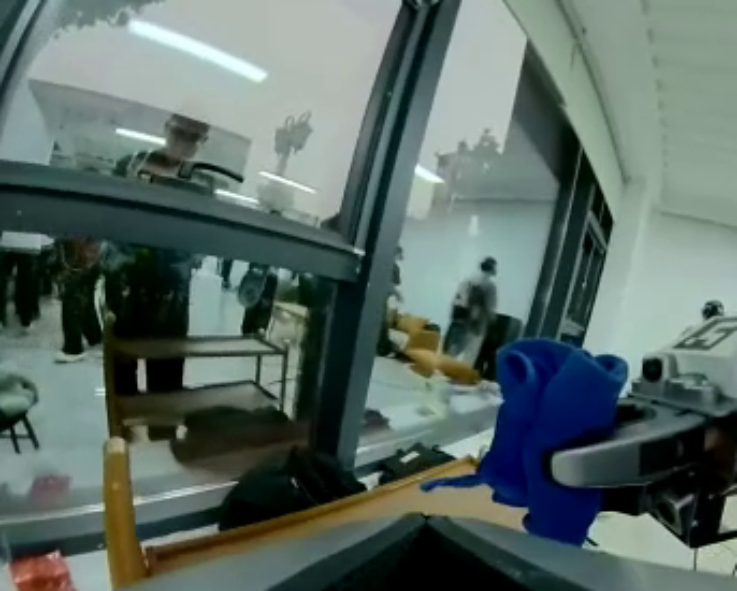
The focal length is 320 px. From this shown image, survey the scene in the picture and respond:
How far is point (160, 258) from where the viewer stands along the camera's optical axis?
657mm

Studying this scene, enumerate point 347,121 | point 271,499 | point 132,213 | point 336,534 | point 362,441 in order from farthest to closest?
point 362,441 > point 347,121 > point 271,499 > point 132,213 > point 336,534

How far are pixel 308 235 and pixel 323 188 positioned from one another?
0.153 metres

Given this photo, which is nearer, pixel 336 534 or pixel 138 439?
pixel 336 534

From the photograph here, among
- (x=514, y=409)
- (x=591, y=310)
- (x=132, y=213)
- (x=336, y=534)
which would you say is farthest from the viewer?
(x=591, y=310)

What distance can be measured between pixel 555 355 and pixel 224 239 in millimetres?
614

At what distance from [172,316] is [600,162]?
2497mm

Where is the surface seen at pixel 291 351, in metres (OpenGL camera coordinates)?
(-0.217, -0.151, -0.893)

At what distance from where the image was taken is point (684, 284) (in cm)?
233.8

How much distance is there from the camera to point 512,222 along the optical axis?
1.586 metres

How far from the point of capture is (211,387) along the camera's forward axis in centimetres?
77.3

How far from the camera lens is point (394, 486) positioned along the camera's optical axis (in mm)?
511

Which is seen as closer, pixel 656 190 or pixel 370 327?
pixel 370 327

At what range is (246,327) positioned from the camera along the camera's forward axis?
0.801m

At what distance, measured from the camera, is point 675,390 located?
15.4 centimetres

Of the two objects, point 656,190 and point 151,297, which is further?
point 656,190

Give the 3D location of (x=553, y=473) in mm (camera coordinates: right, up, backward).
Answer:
(102, -97, -143)

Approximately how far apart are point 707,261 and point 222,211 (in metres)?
3.956

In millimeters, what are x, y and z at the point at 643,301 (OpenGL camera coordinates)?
(2675, 47, -2536)

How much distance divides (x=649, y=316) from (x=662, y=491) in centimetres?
342.3

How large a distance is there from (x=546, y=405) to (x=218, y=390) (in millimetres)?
817

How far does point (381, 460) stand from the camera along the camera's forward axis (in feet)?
3.310

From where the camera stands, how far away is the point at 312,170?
77.9 cm
